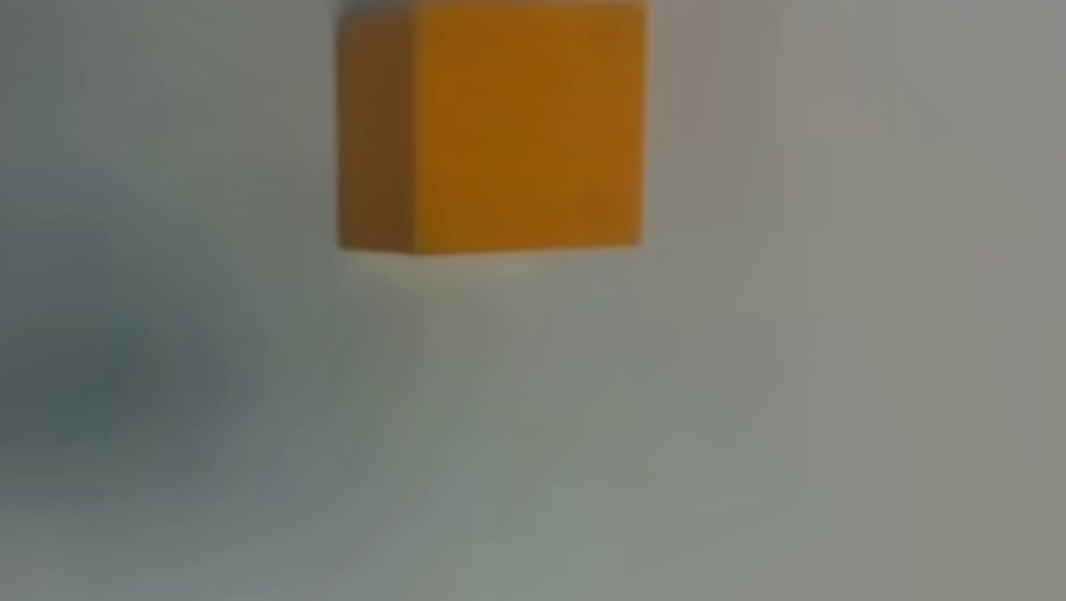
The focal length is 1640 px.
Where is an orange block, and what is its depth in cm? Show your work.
Location: (491, 112)
Edge pixels: (339, 125), (642, 125)
Span in pixels = 642 - 339 = 303 px
Real span ≈ 5.3 cm
Distance from the camera = focal length * real span / span in pixels = 1640 * 5.3 / 303 = 28.7 cm
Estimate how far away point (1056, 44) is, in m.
0.341
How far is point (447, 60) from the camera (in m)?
0.268
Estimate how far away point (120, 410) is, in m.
0.288
